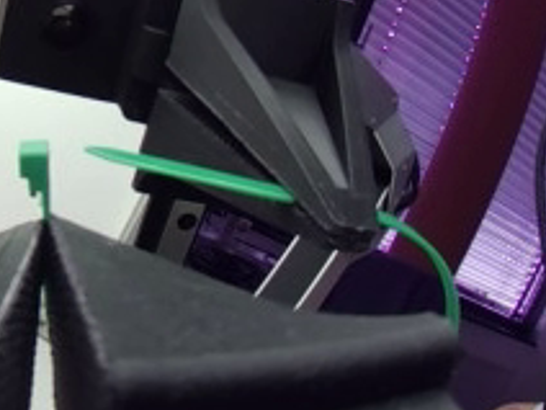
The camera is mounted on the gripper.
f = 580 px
Point column 287, row 91 is how far from the camera? The camera is 0.15m from point column 287, row 91.
In this image, is point column 155, row 1 over 0.4m away from the camera? Write 1 for yes and 0 for no. 0
Report the depth value at point column 421, row 45. Depth: 2.84m.
What's the depth of point column 462, row 145 in this frame? Close to 2.35m.
What's the distance to point column 488, row 228 from the camera position? Roughly 3.31m.
Which has the larger distance to the camera, point column 86, row 140 or point column 490, row 395? Point column 490, row 395 is the farther one.
Using depth, how far is point column 488, row 228 from point column 86, row 140? I get 2.99m.
